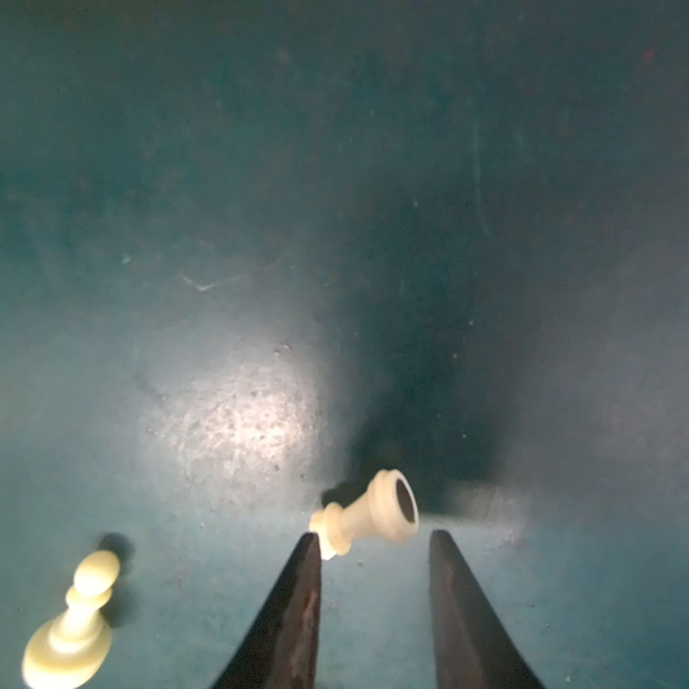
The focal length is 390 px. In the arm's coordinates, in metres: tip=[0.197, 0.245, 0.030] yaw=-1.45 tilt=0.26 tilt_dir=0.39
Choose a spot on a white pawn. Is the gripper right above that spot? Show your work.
White pawn: at (71, 642)
Going straight down, the gripper lands at: (368, 536)
Gap right in the image ~ -0.088 m
Gap up in the image ~ -0.039 m
Image right, in the arm's axes = (cos(yaw), sin(yaw)) = (cos(-1.45), sin(-1.45)) = (0.121, -0.993)
Image up, in the arm's axes = (-sin(yaw), cos(yaw)) = (0.993, 0.121)
Move = gap right * image right + gap up * image up = -0.088 * (0.121, -0.993) + (-0.039) * (0.993, 0.121) = (-0.049, 0.083) m
New position = tip + move = (0.197, 0.245) + (-0.049, 0.083) = (0.148, 0.328) m
Distance to move = sqrt((-0.049)**2 + 0.083**2) = 0.096 m
Lined up (within 0.02 m)? 0.096 >= 0.02, so no
